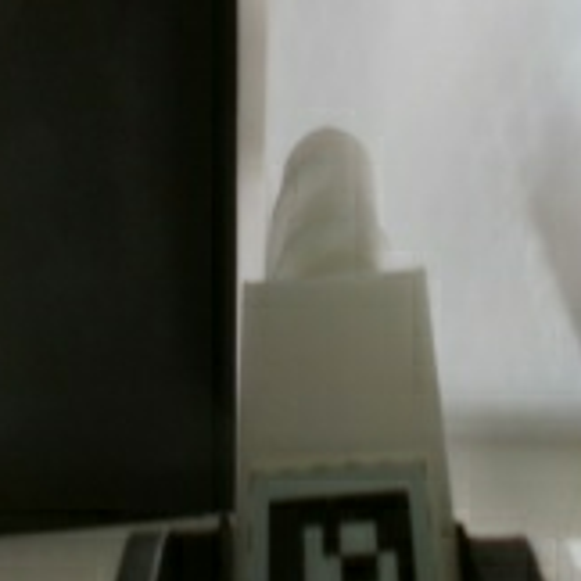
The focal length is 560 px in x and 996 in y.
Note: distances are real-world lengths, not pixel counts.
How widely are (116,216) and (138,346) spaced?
0.03m

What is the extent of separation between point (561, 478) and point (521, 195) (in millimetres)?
64

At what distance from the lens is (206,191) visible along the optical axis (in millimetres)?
173

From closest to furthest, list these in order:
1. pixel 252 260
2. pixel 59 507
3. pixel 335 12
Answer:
pixel 335 12, pixel 252 260, pixel 59 507

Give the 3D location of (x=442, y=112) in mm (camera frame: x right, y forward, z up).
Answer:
(44, 163, 29)

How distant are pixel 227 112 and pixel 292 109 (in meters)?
0.02

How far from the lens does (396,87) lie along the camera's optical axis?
161 millimetres

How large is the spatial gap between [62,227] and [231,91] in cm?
5.9

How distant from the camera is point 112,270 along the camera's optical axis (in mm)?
182

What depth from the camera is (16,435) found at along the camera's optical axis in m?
0.20

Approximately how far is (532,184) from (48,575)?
7.12 inches

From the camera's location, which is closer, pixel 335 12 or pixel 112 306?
pixel 335 12

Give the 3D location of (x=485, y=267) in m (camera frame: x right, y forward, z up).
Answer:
(0.063, 0.180, 0.004)

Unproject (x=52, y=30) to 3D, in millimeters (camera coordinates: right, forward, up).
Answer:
(-66, 157, 40)

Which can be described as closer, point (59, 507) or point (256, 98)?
point (256, 98)

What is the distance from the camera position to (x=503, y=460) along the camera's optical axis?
0.20m

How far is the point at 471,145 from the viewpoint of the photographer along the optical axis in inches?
6.56

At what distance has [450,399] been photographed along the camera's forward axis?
0.20m

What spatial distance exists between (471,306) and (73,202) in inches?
5.01

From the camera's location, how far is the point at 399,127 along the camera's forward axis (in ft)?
0.54

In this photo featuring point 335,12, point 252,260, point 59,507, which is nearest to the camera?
point 335,12

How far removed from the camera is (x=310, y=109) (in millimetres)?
164
